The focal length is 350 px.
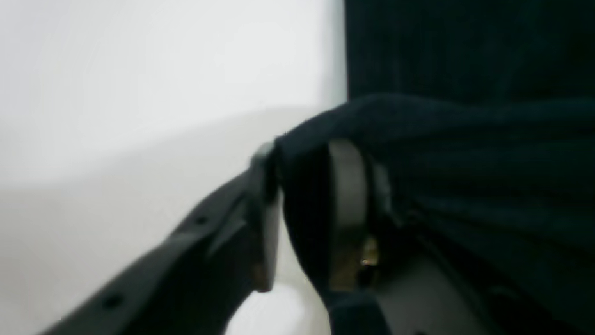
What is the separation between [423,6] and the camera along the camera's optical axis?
12.6 cm

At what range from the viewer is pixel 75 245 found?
22.5 cm

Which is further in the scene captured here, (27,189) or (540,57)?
(27,189)

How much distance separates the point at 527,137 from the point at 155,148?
0.577ft

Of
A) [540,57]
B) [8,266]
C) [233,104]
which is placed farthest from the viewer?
[8,266]

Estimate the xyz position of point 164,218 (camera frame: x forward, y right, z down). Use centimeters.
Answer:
(20.1, -7.5, 2.9)

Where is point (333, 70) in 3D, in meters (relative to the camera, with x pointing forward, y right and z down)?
(0.154, 0.016, -0.042)

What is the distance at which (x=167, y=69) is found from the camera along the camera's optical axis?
182 mm

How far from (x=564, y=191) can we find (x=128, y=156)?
0.691 ft

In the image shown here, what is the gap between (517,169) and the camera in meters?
0.128

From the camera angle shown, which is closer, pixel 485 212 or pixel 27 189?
pixel 485 212

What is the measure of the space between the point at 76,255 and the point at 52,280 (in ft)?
0.104

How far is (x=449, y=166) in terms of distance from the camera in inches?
5.18

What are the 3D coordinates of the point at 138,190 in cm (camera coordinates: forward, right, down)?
(20.3, -9.1, 1.3)

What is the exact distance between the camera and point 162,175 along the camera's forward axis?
19.6 centimetres

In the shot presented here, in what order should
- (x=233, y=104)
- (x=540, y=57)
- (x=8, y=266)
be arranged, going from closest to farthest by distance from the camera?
(x=540, y=57) < (x=233, y=104) < (x=8, y=266)

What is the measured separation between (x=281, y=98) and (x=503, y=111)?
92 mm

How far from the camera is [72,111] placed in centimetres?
20.7

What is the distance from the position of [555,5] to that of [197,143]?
0.161 metres

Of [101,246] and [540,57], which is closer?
[540,57]

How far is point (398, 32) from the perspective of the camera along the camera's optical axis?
130 millimetres

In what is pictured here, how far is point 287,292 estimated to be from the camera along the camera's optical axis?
18.4 cm

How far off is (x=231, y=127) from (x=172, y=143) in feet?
0.121
